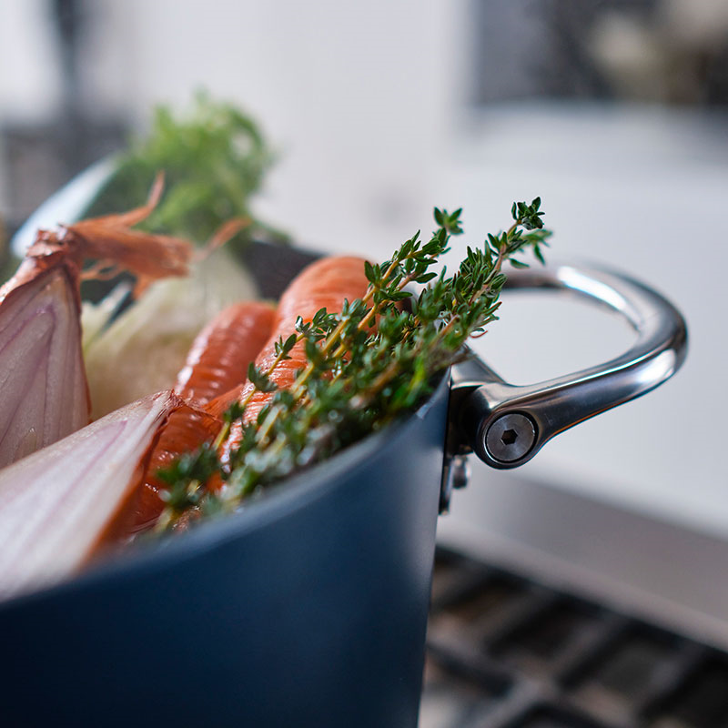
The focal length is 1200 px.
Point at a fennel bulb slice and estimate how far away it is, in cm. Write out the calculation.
Position in the image: (156, 332)
Endpoints: (89, 390), (238, 263)
Size in the image = sqrt((238 - 89)^2 + (390 - 263)^2) = 196 px
True size ≈ 6.3 cm
Depth = focal length * true size / size in the image = 1200 * 6.3 / 196 = 38.6 cm
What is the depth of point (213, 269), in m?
0.407
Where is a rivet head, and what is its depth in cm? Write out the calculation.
Position in the image: (510, 437)
Endpoints: (489, 454), (530, 419)
Size in the image = sqrt((530 - 489)^2 + (454 - 419)^2) = 54 px
True size ≈ 1.2 cm
Depth = focal length * true size / size in the image = 1200 * 1.2 / 54 = 26.7 cm
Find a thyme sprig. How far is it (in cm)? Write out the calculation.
Position in the image: (358, 364)
Endpoints: (158, 528), (540, 211)
Size in the image = sqrt((540 - 158)^2 + (528 - 211)^2) = 496 px
True size ≈ 10.1 cm
Depth = focal length * true size / size in the image = 1200 * 10.1 / 496 = 24.4 cm
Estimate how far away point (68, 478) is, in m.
0.232
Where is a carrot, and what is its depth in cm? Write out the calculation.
Position in the image: (201, 388)
Endpoints: (130, 531), (254, 302)
Size in the image = sqrt((254 - 130)^2 + (531 - 302)^2) = 260 px
True size ≈ 6.9 cm
Depth = focal length * true size / size in the image = 1200 * 6.9 / 260 = 31.8 cm
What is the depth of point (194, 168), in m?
0.488
